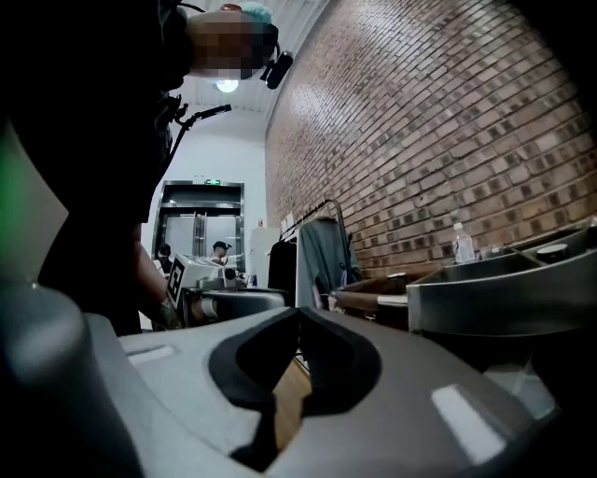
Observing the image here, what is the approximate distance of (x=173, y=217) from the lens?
97.46 inches

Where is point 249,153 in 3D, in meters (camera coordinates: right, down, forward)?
(-1.344, -2.267, 3.277)

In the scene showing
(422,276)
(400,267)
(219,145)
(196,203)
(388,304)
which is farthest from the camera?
(219,145)

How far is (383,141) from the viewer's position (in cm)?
63.8

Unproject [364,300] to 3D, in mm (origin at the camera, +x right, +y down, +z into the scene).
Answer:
(149, 143, 300)

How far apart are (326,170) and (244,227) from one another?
2287 millimetres

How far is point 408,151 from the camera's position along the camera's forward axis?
52.9 cm

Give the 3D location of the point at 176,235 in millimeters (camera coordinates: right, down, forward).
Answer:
(-2646, -77, 2453)

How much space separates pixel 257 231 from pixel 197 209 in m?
1.808

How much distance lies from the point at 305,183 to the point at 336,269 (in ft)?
3.646

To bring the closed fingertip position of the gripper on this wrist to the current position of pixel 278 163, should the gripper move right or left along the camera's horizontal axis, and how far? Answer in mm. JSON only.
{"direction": "left", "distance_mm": 390}

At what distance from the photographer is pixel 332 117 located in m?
1.005

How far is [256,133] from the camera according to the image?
137.07 inches

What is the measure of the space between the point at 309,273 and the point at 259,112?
18.119 feet

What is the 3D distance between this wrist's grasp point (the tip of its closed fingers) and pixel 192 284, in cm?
14.6

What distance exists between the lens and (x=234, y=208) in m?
2.964

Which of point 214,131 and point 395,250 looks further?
point 214,131

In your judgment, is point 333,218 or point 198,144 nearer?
point 333,218

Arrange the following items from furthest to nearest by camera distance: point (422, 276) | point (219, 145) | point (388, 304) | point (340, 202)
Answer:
point (219, 145) → point (340, 202) → point (422, 276) → point (388, 304)

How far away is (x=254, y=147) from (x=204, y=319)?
4283mm

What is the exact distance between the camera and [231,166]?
3.033 m

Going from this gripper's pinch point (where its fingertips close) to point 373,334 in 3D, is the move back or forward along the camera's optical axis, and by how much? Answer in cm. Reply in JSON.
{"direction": "back", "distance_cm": 4.6}

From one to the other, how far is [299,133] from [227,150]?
100.67 inches

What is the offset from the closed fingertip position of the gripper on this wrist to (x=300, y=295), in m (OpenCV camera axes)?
(0.009, 0.190, 0.480)

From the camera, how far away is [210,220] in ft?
9.189

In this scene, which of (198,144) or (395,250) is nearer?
(395,250)

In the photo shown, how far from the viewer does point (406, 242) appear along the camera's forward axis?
1.926ft
